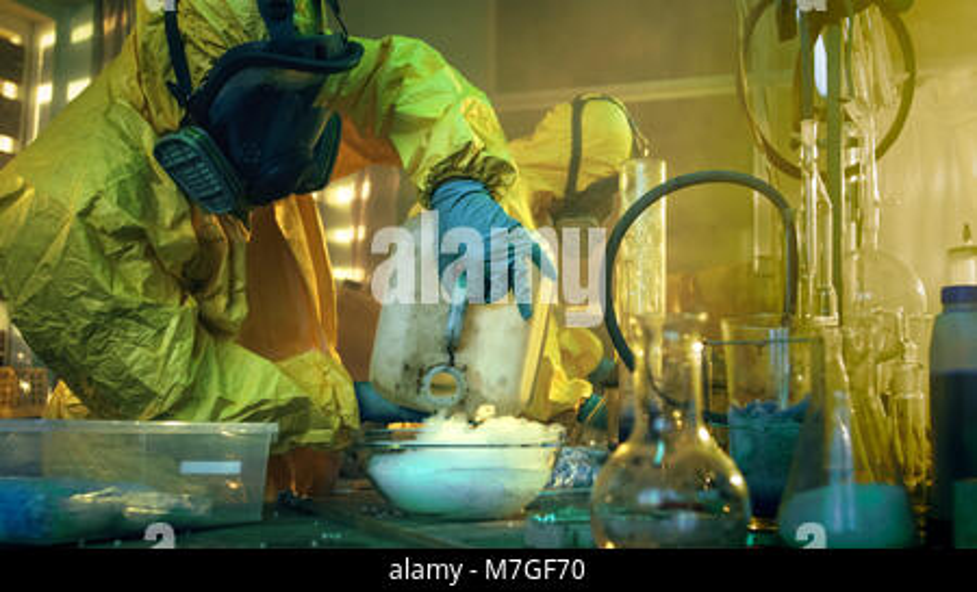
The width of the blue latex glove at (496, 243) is 0.11 m.
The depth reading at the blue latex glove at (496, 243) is 1.55 m.
